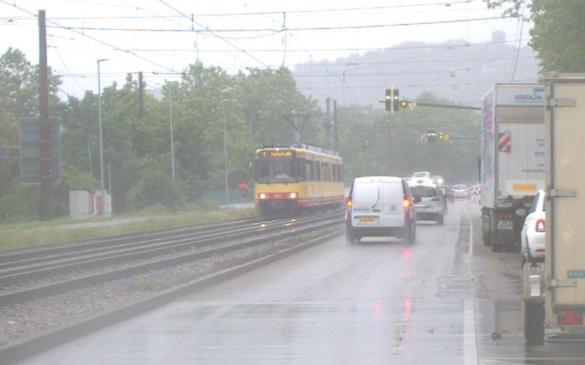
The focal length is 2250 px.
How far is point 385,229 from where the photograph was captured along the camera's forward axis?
59.1 meters

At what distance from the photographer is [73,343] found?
20.8m

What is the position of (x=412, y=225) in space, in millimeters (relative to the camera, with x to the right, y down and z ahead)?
(3133, 1120, 58851)

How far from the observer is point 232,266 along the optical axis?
35560 mm

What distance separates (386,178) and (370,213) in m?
1.04

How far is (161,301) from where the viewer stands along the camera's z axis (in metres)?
27.7

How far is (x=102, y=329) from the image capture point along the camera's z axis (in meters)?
22.9

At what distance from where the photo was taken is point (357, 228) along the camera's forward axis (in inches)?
2315

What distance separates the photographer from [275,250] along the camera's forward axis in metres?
44.6

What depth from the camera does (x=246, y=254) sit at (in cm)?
4109

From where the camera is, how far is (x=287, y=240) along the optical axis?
155 ft

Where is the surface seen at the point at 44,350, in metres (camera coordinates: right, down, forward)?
(-2.18, 1.48, 19.89)

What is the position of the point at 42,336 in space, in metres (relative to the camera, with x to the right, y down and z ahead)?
(-2.27, 1.39, 20.54)
